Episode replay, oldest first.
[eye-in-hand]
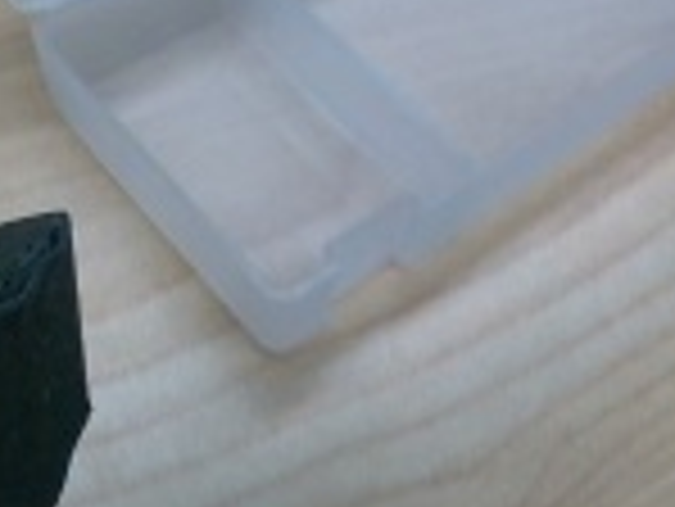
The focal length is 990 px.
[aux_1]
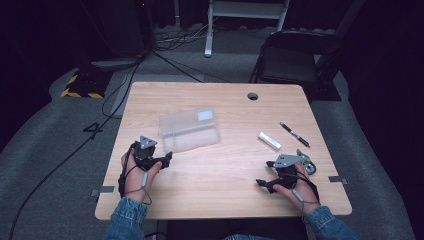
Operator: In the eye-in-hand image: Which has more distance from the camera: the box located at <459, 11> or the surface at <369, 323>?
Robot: the box located at <459, 11>
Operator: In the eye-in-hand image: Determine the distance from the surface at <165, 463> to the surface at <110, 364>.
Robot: 2.0 cm
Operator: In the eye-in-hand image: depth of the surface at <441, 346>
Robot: 16.6 cm
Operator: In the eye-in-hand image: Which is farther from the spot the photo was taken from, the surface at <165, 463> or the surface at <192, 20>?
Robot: the surface at <192, 20>
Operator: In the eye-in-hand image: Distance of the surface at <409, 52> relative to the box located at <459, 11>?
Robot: 1.7 cm
